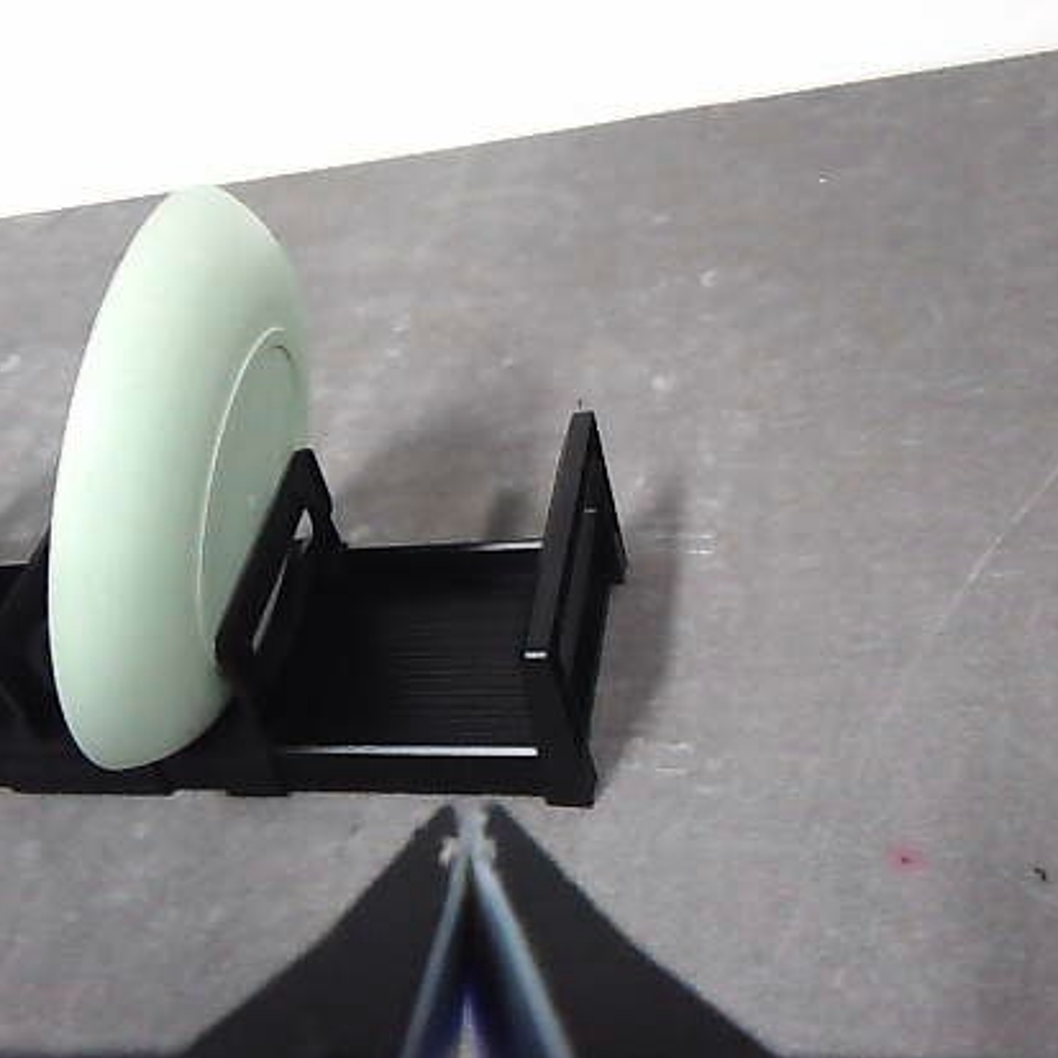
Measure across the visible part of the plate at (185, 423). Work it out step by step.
Real size ≈ 18.0 cm
Edge pixels: (87, 756), (250, 211)
Size in the image = √((250 − 87)² + (756 − 211)²) = 569 px
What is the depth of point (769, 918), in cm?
35.2
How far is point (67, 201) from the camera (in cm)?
87.2
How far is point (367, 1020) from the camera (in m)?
0.08
